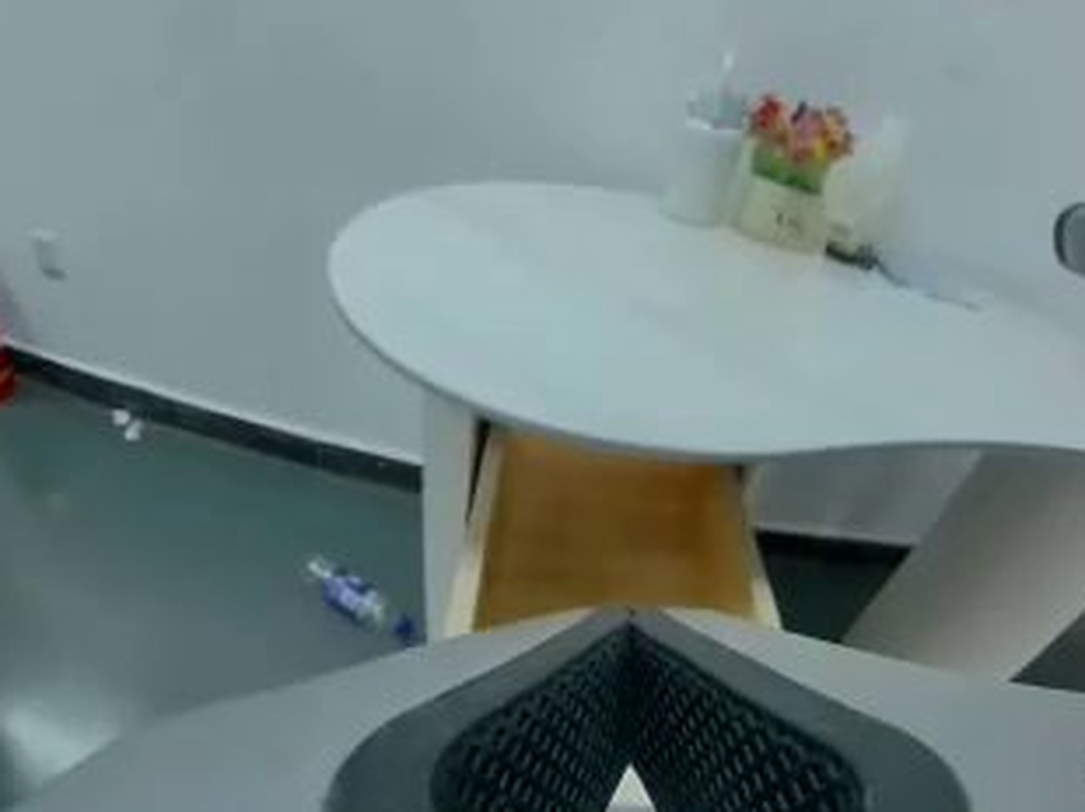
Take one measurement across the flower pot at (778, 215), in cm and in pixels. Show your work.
Actual size ≈ 11.7 cm
Edges: (743, 201), (823, 228)
Apparent size = √((823 − 743)² + (228 − 201)²) = 84 px
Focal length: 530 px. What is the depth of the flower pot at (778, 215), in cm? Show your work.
Depth = focal length × actual size ÷ apparent size = 530 × 11.7 ÷ 84 = 73.8 cm
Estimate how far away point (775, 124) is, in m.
0.649
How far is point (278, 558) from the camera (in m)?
0.936
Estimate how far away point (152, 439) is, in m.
1.055
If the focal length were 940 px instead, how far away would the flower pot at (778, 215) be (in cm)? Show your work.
Depth = focal length × actual size ÷ apparent size = 940 × 11.7 ÷ 84 = 130.9 cm
